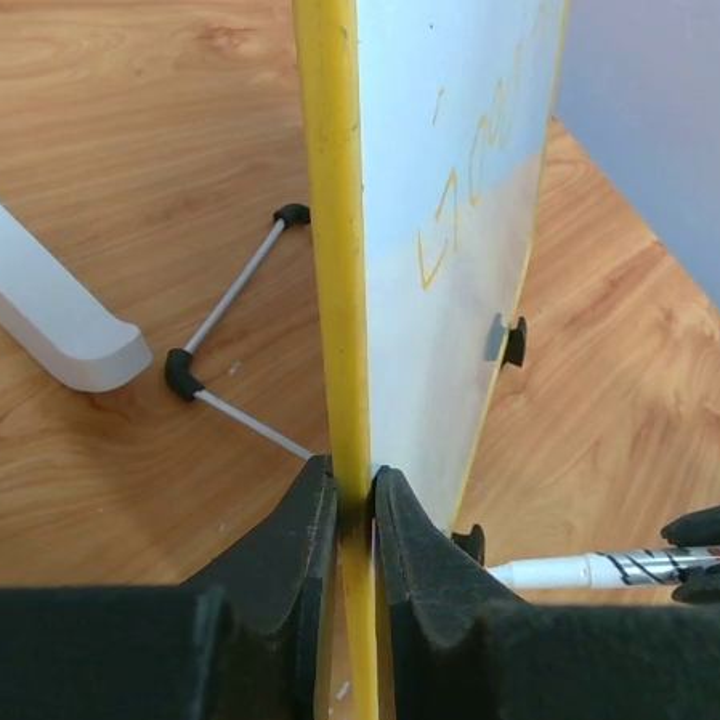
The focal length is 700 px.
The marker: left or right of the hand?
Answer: Right
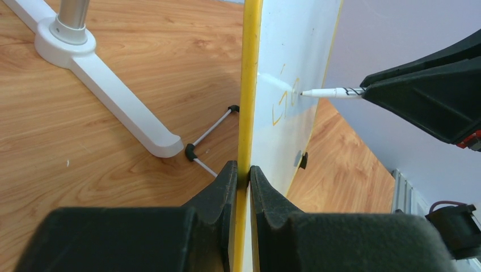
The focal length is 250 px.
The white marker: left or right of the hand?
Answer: Right
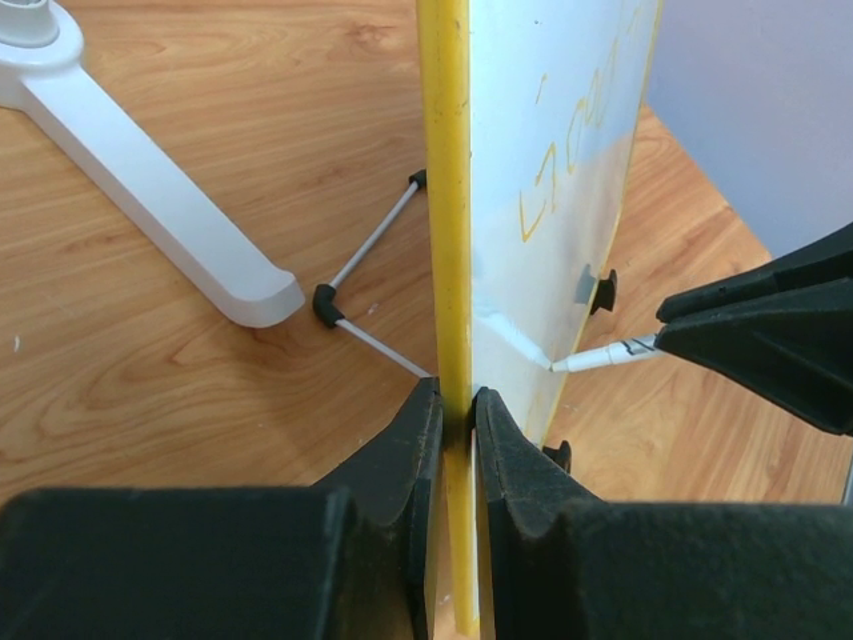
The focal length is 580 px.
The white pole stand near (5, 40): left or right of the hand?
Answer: Left
